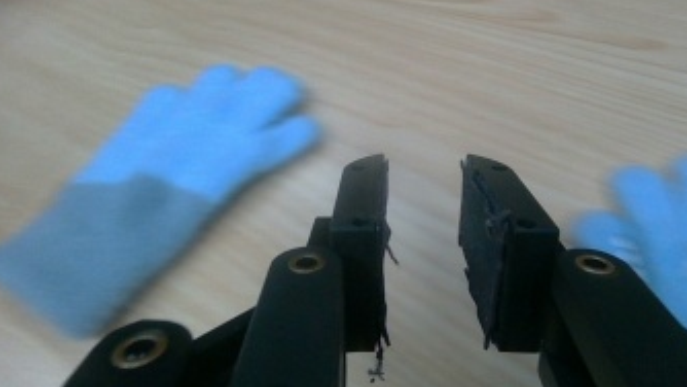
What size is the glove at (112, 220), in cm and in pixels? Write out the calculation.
True span ≈ 12.9 cm
Edge pixels: (20, 302), (282, 72)
Span in the image = √((282 - 20)² + (302 - 72)²) = 349 px
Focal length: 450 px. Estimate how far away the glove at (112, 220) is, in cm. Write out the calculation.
Distance from the camera = focal length · true span / span in the image = 450 · 12.9 / 349 = 16.6 cm
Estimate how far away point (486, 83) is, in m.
0.20
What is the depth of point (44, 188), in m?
0.19
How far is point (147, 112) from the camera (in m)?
0.20
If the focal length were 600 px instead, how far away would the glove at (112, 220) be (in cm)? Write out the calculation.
Distance from the camera = focal length · true span / span in the image = 600 · 12.9 / 349 = 22.2 cm
